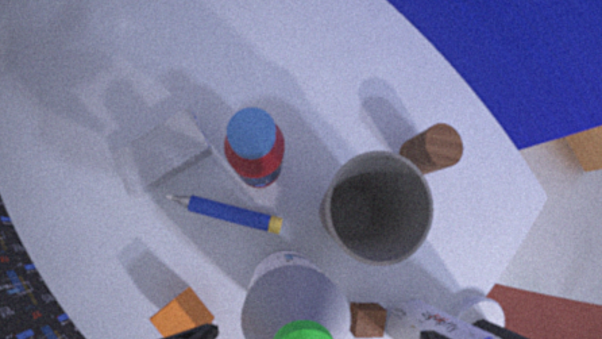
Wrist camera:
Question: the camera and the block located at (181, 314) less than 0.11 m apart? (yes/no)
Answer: No

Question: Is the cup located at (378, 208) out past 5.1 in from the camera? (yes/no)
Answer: Yes

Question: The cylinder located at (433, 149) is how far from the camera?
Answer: 24.8 cm

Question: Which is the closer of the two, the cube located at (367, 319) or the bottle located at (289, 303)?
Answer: The bottle

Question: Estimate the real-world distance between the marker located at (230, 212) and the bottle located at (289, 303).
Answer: 14.2 cm

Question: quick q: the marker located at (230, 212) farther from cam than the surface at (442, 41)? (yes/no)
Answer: No

